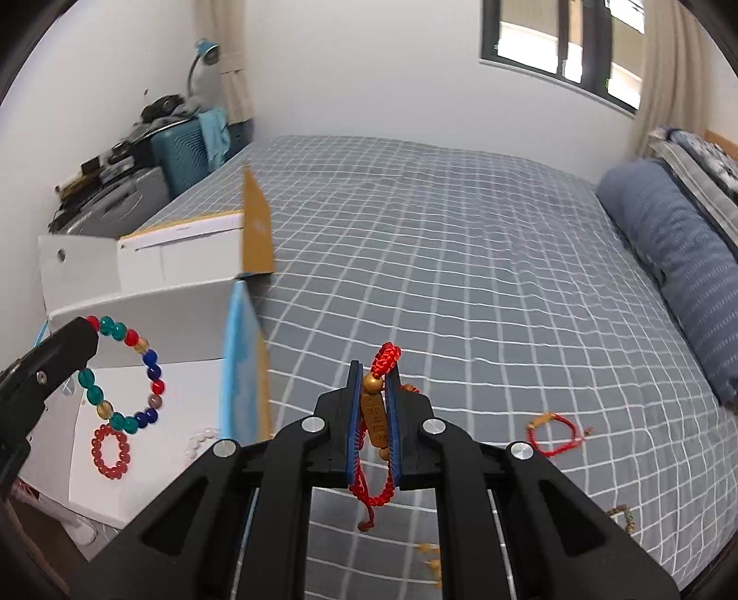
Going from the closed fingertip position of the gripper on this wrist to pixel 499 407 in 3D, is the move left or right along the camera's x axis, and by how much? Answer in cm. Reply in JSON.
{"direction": "right", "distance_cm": 13.8}

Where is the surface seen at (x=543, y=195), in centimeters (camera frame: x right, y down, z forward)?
(55.1, -34.9, 77.7)

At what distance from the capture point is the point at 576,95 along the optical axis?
0.675 metres

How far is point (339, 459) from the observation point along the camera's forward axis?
0.068m

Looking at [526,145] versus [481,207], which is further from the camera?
[526,145]

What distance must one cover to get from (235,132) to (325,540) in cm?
139.7

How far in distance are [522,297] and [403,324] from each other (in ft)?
0.729

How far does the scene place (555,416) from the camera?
0.266 m

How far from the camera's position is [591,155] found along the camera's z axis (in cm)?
80.9

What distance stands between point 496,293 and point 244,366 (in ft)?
1.281

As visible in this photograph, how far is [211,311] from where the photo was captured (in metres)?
0.267

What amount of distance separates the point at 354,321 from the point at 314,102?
3.468ft

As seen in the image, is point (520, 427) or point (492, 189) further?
point (492, 189)

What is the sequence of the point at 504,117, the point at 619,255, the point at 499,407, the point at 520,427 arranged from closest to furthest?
the point at 520,427, the point at 499,407, the point at 619,255, the point at 504,117

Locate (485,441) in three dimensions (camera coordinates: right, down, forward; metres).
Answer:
(0.113, 0.147, 0.253)

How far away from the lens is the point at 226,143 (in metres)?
0.932

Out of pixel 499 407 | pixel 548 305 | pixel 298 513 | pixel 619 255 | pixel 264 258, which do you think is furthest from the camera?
pixel 619 255

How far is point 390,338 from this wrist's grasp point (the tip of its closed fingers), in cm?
23.6

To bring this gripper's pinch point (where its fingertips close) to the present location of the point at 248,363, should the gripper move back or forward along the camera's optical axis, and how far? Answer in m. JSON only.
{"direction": "forward", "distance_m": 0.105}

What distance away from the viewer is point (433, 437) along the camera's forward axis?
0.073 metres

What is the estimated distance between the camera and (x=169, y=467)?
20.5 centimetres

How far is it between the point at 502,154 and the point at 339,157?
640 millimetres

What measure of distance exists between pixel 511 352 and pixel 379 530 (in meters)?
0.272

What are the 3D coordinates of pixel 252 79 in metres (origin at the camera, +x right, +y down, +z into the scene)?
(-0.557, -0.988, 0.892)

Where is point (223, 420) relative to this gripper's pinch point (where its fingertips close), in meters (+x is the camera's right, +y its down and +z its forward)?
(-0.101, 0.042, 0.025)

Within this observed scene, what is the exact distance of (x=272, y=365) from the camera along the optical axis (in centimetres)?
31.9

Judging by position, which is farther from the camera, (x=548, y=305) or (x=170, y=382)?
(x=548, y=305)
